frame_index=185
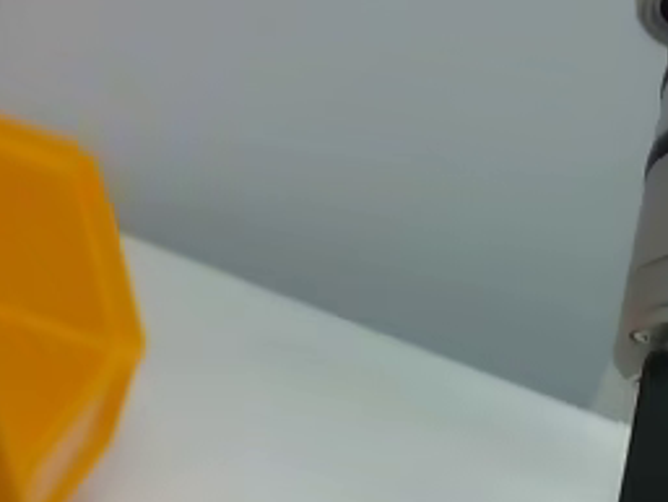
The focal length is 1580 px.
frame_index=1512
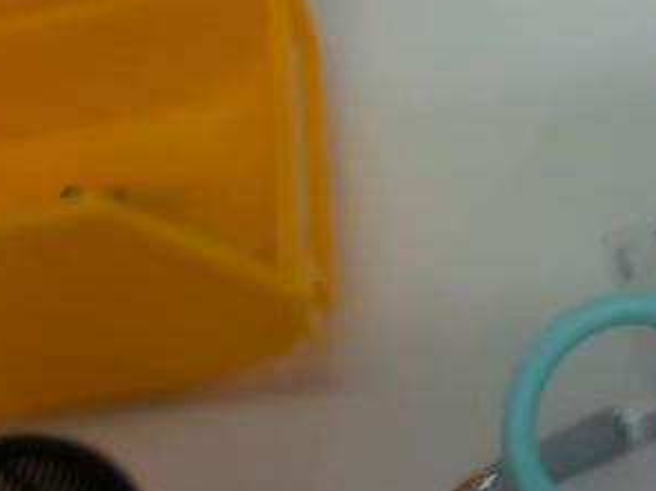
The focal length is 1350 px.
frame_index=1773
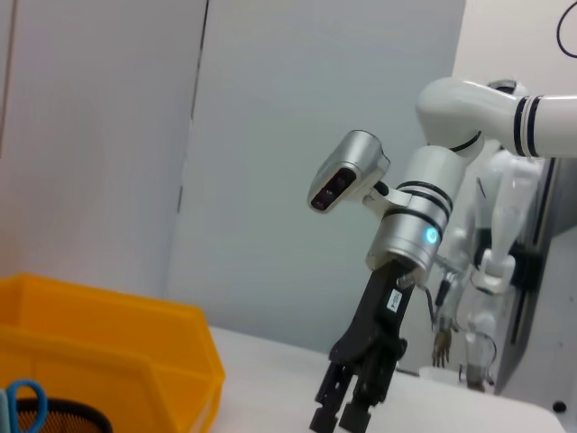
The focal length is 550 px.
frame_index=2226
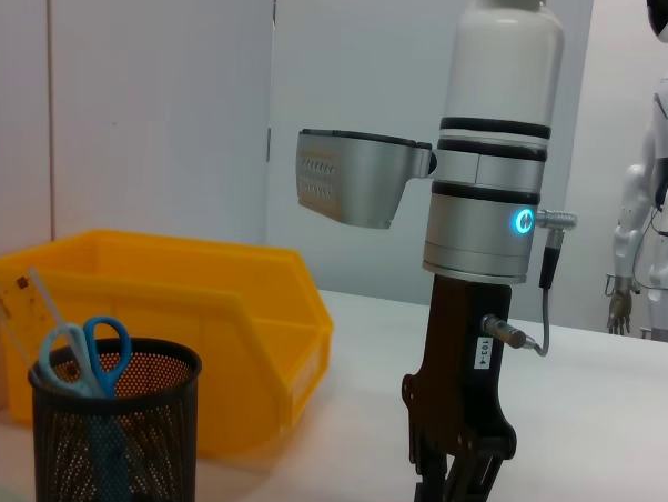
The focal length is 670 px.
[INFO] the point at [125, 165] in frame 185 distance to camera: 90.3 cm.
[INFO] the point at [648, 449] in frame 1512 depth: 38.1 cm.
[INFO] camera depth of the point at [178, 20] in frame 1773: 77.3 cm.
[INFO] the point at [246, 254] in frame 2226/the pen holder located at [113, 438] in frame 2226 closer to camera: The pen holder located at [113, 438] in frame 2226.
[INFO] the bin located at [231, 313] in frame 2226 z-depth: 42.0 cm.
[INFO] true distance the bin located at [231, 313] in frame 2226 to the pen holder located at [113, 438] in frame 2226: 12.5 cm.
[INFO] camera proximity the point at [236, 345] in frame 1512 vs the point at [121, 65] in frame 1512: The point at [236, 345] in frame 1512.
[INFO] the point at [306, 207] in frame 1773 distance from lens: 88.0 cm.
